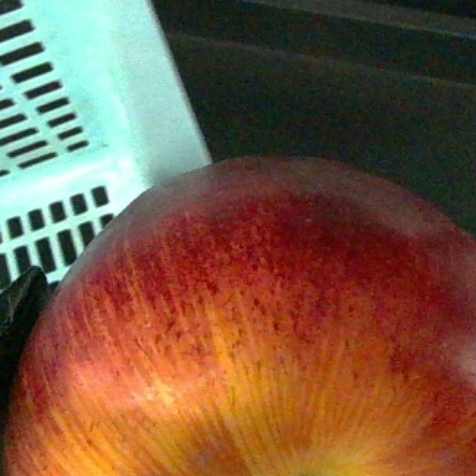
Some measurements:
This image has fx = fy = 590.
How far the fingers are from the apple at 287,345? 3.9 centimetres.
